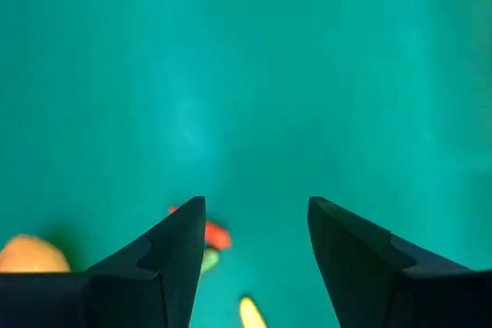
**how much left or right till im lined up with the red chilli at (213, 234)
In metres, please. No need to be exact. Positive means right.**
-0.03

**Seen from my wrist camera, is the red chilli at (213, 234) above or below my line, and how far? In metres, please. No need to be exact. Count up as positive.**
-0.09

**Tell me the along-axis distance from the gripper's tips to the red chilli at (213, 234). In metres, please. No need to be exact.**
0.11

